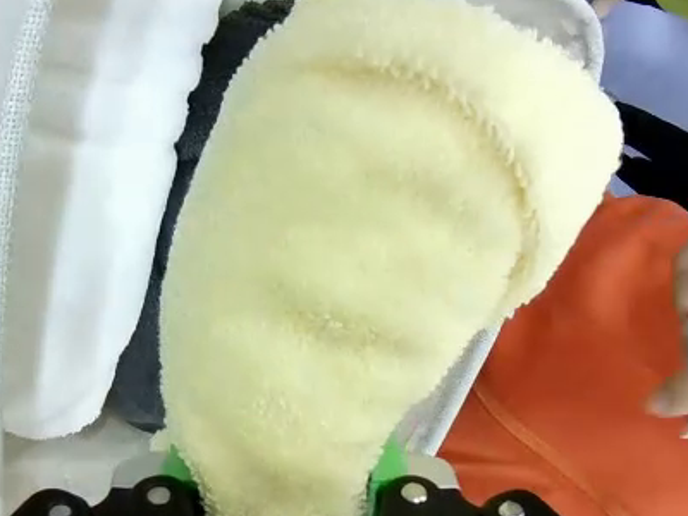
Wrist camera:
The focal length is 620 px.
Prompt: What's the z-distance of the spot at (552, 219) from the camera (millimeters)? Just the number.
Response: 100

Prompt: Of the spot at (666, 444) and the spot at (346, 174), which has the smaller depth?
Response: spot at (346, 174)

Prompt: Is the separation between the spot at (479, 186) and the camera under 60 millimeters? Return a boolean.
Response: False

Prompt: Tell me the distance between the camera and the spot at (288, 319). [millimeters] Just the number.
Response: 106

Prompt: Report the depth value at the spot at (109, 429). [millimeters] Just the number.
Response: 304

